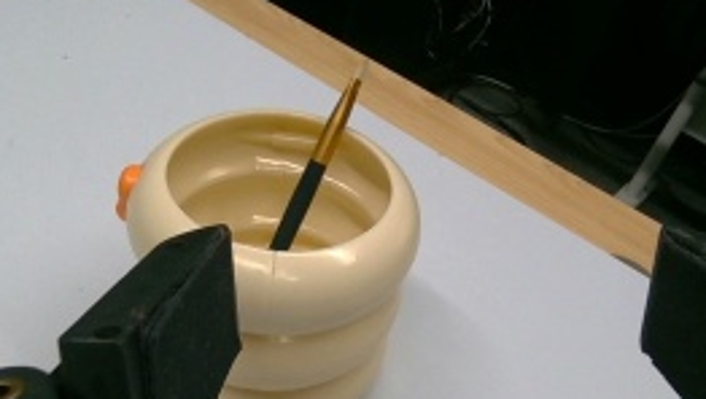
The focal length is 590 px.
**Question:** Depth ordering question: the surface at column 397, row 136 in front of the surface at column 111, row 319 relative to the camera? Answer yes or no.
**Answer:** No.

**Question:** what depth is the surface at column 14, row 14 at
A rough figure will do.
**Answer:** About 18 inches.

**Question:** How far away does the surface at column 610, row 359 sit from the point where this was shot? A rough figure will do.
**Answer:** About 11 inches.

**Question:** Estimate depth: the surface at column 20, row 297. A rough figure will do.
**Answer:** About 11 inches.

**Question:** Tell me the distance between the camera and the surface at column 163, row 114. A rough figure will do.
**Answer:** About 16 inches.

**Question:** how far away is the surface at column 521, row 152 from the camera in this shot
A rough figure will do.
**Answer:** About 19 inches.

